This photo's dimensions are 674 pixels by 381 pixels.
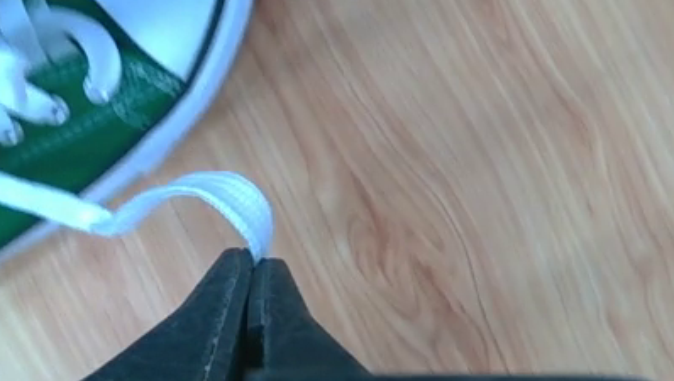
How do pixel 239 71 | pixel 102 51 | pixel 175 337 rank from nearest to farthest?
pixel 175 337
pixel 102 51
pixel 239 71

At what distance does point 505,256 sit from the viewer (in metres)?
0.291

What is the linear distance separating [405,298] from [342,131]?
0.071 metres

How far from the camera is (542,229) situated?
0.291 meters

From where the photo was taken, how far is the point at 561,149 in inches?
11.38

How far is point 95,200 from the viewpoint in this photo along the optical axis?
262 millimetres

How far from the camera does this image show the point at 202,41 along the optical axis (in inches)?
9.69

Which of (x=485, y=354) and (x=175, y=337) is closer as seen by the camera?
(x=175, y=337)

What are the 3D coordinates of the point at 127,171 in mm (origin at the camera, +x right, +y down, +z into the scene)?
(-76, -7, 260)

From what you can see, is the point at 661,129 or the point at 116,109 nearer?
the point at 116,109

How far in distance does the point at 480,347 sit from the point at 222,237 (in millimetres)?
111

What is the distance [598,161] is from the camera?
0.290 m

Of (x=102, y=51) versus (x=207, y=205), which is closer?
(x=102, y=51)

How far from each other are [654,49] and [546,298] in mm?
105

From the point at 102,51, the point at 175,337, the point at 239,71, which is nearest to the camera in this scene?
the point at 175,337

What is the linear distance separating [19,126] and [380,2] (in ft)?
0.463

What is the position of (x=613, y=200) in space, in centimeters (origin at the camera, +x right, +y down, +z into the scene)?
(10.7, 0.4, 29.1)

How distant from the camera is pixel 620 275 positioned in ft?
0.962

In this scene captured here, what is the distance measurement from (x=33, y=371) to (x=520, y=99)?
0.732 ft

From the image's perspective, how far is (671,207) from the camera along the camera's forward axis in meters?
0.292

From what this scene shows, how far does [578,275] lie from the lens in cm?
29.3

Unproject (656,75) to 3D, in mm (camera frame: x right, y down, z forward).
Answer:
(122, -45, 288)
